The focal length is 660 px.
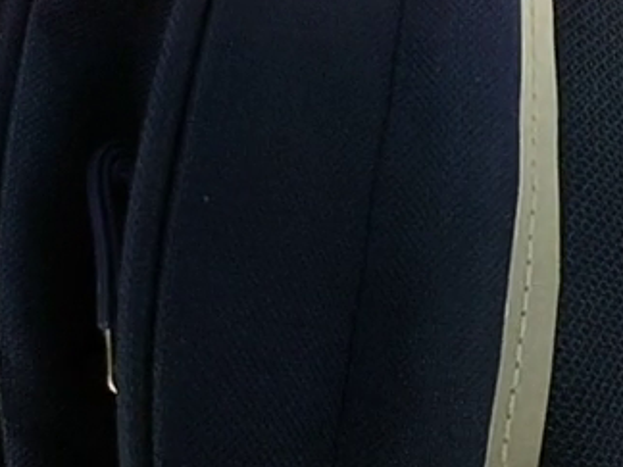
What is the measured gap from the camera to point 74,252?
0.297ft

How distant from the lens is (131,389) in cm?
8.0

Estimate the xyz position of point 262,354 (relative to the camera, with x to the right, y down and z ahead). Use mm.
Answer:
(-6, 15, 82)

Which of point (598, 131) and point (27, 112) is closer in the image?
point (27, 112)

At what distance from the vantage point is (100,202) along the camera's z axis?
0.299ft

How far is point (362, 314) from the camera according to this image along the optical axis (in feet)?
0.274

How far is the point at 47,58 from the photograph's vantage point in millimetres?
89

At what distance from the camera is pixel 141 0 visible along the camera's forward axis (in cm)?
9.4

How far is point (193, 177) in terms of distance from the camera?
82mm

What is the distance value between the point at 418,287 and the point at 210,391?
2.9cm

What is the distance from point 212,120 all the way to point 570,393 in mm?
72

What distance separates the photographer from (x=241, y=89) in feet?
0.273

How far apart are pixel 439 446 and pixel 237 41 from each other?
59 millimetres

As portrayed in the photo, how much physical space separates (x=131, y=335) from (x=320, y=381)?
2.4cm

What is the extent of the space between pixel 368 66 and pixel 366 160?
1.3cm

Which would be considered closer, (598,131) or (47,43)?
(47,43)

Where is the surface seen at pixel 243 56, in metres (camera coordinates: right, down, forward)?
(-0.009, -0.023, 0.083)

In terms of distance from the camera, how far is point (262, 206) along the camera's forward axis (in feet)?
0.272

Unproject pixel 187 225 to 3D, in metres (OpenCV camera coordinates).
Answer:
(-0.015, -0.001, 0.081)
